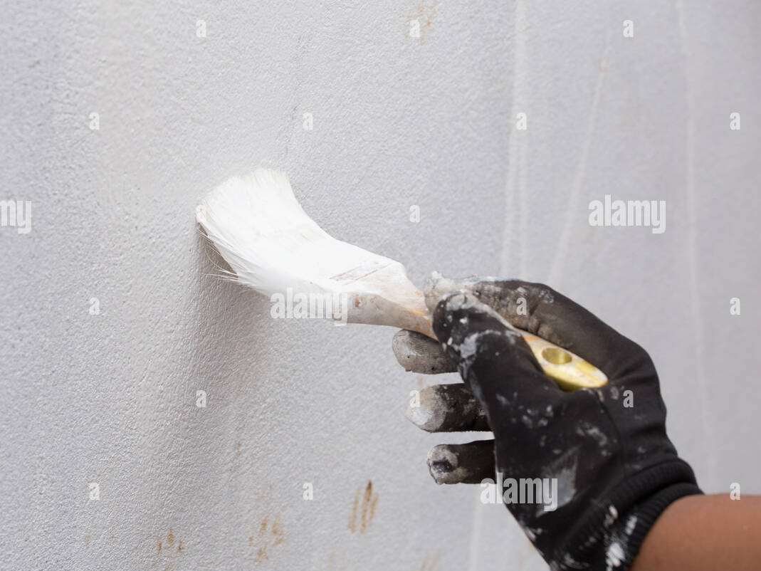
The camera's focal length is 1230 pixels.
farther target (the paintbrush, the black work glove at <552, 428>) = The paintbrush.
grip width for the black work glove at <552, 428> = 0.11 meters.
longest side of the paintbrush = 0.24 meters.
